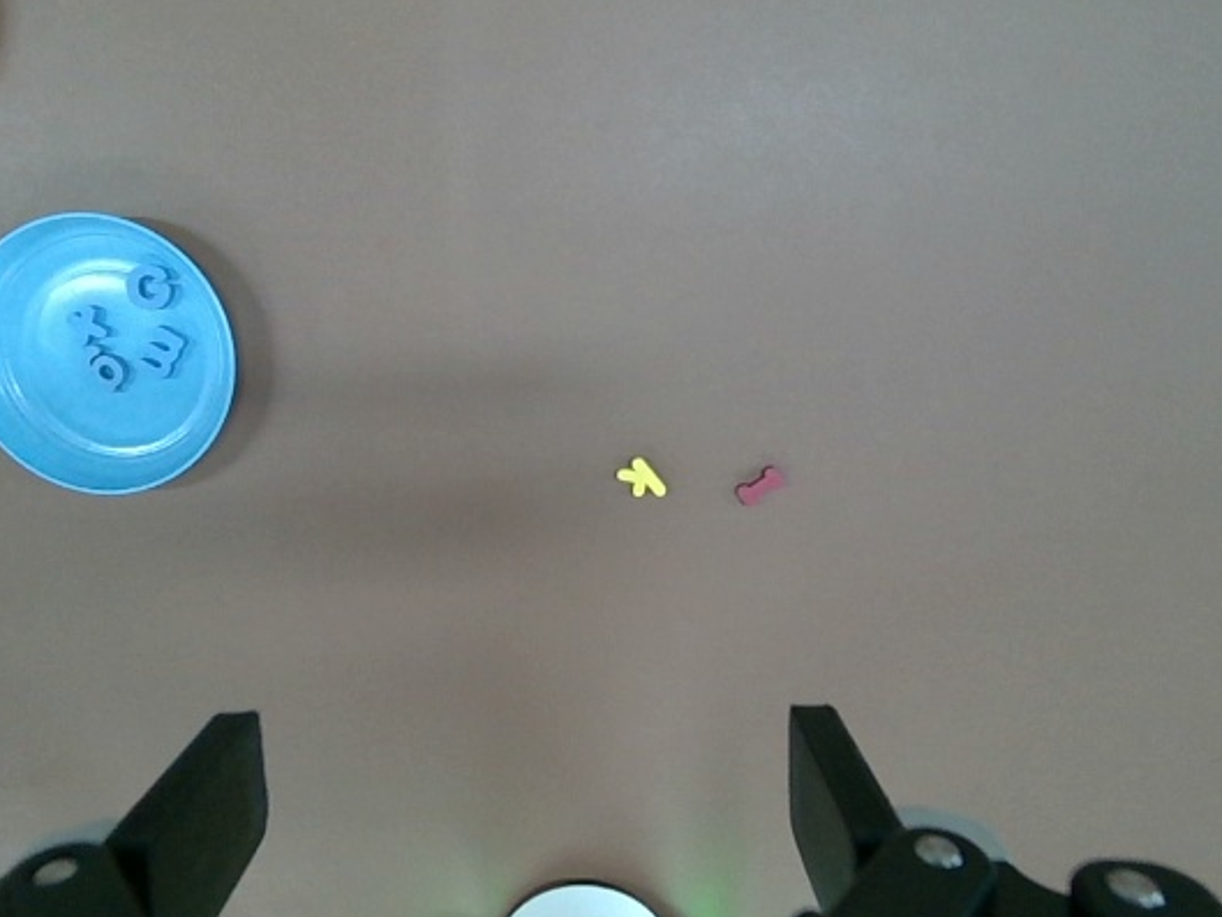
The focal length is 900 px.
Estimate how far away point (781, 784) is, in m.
0.695
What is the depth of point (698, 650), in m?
0.675
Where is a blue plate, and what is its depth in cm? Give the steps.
Location: (95, 349)
Opposite edges: (95, 213), (95, 493)
Span in pixels = 493 - 213 = 280 px
Physical span ≈ 19.8 cm
Depth = focal length · physical span / span in pixels = 900 · 19.8 / 280 = 63.6 cm
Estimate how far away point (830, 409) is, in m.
0.636
